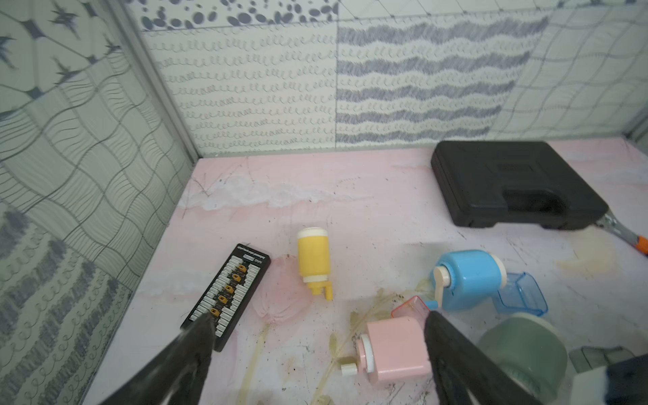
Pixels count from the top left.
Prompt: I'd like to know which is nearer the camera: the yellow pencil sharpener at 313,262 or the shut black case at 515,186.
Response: The yellow pencil sharpener

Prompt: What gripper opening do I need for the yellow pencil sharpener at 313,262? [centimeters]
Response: 4.5cm

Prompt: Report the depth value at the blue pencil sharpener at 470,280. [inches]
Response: 11.4in

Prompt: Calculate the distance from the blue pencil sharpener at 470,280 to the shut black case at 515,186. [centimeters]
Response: 23.1cm

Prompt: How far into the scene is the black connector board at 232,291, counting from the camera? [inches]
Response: 14.1in

